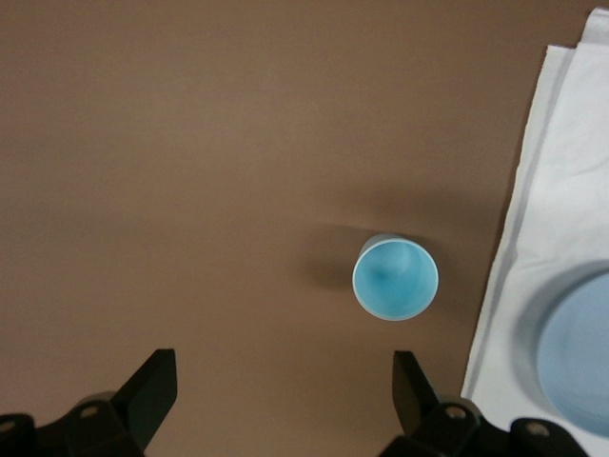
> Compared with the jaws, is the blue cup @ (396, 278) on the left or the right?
right
